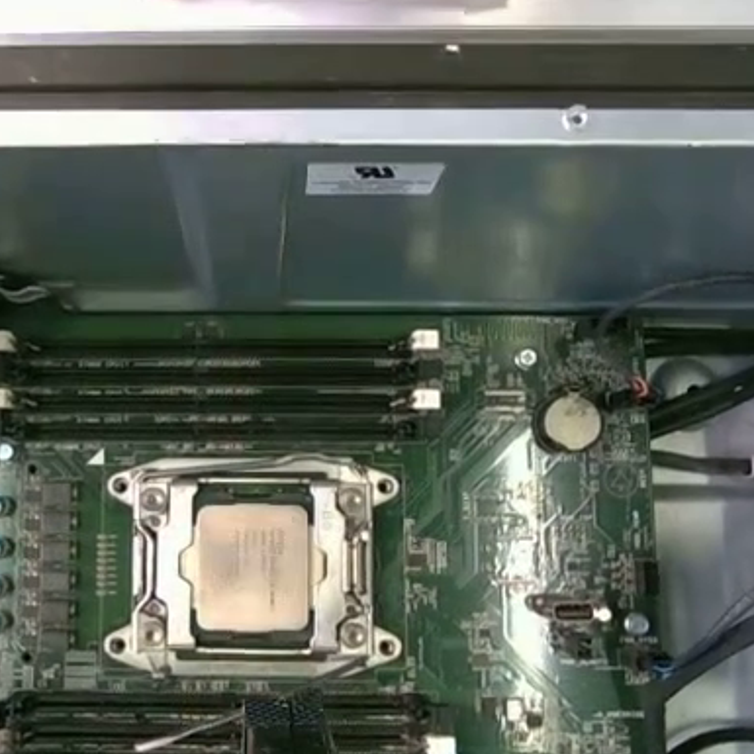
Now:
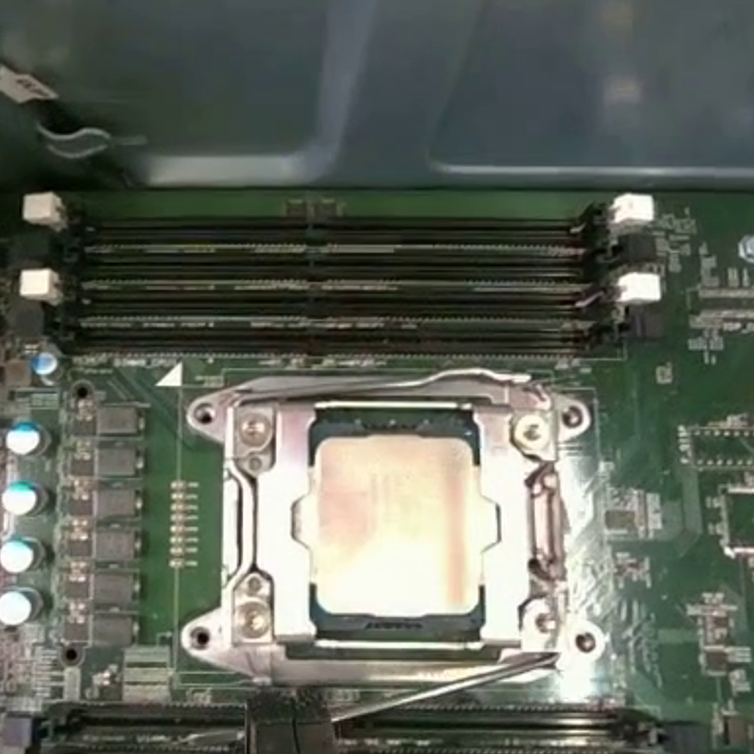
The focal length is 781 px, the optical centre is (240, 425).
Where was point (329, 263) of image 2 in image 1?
[211, 374]
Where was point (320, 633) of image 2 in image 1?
[198, 643]
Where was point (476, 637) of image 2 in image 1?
[307, 646]
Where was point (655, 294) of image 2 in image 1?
[436, 404]
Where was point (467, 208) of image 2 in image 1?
[314, 329]
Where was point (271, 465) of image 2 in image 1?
[166, 523]
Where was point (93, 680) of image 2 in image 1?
[42, 674]
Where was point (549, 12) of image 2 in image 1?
[328, 243]
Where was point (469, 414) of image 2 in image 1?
[307, 487]
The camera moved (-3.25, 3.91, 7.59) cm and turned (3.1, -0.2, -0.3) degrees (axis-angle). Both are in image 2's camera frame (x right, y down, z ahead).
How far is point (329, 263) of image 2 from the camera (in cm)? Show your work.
Match in image 1: (211, 374)
Lens distortion: small
Corrected for the turn = (211, 374) rotated by (-3.1, 0.2, 0.3) degrees = (214, 416)
Parallax in y = 416 - 263 = 153 px
Pixels from centre = 416 - 425 = -9 px
Depth = (focal length * move down - pixels from centre * move ahead) / parallax = (781 * 3.91 - (-9) * 7.59) / 153 = (3053.71 - (-68.31)) / 153 = 3122.02 / 153 = 20.4 cm
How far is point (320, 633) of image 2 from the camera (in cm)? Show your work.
Match in image 1: (198, 643)
Lens distortion: small
Corrected for the turn = (198, 643) rotated by (-3.1, 0.2, 0.3) degrees = (199, 689)
Parallax in x = 199 - 320 = -121 px
Pixels from centre = 199 - 240 = -41 px
Depth = (focal length * move right - pixels from centre * move ahead) / parallax = (781 * (-3.25) - (-41) * 7.59) / (-121) = (-2538.25 - (-311.19)) / (-121) = -2227.06 / (-121) = 18.4 cm
